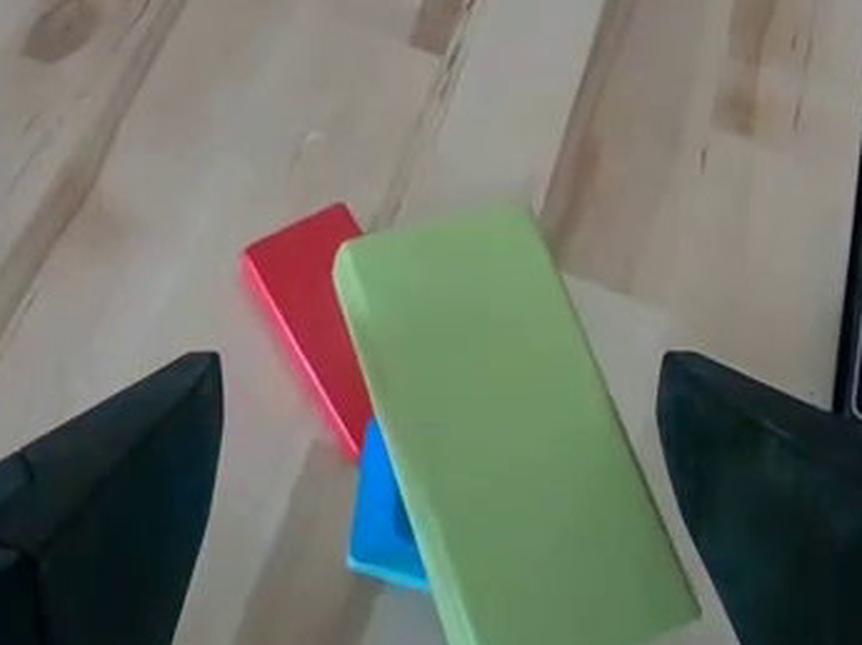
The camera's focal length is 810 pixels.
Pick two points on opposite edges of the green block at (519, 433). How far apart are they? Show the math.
True span: about 3.1 cm
Endpoints: (399, 483), (607, 397)
Span in the image = sqrt((607 - 399)^2 + (483 - 397)^2) = 225 px
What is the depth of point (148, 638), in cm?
8.0
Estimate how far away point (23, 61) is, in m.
0.240
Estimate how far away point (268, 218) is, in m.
0.229
